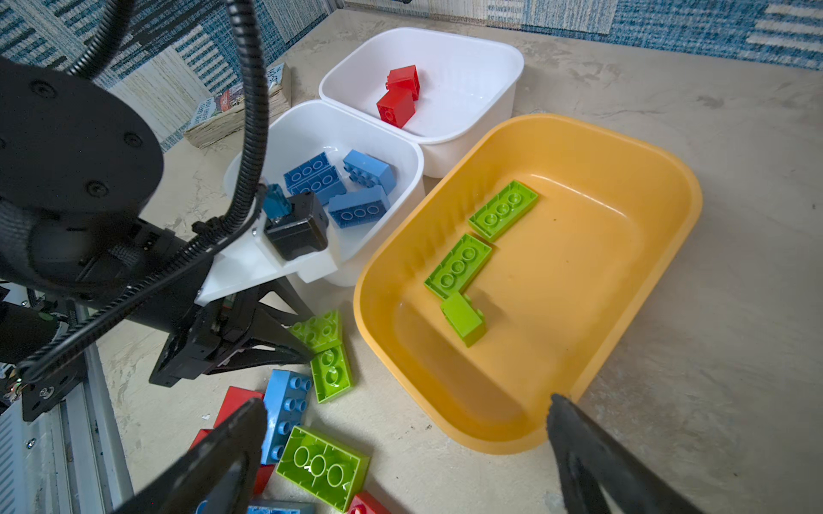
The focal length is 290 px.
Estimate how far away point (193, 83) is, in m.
0.618
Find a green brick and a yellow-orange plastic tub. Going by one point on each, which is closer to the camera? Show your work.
Green brick: pixel (321, 464), depth ≈ 22.1 cm
Yellow-orange plastic tub: pixel (578, 263), depth ≈ 25.4 cm
Depths: 22.1 < 25.4
Closer to the camera: green brick
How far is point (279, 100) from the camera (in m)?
0.506
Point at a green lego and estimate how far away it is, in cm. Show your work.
Pixel: (512, 202)
Edges: (478, 232), (528, 188)
Span in pixels = sqrt((528 - 478)^2 + (232 - 188)^2) = 67 px
Real span ≈ 6.7 cm
Depth = focal length * real span / span in pixels = 290 * 6.7 / 67 = 29.0 cm
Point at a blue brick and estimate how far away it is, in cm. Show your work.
Pixel: (358, 207)
Edges: (355, 191), (363, 223)
Span in pixels = sqrt((363 - 355)^2 + (223 - 191)^2) = 33 px
Real span ≈ 3.6 cm
Depth = focal length * real span / span in pixels = 290 * 3.6 / 33 = 31.6 cm
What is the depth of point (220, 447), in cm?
7.3
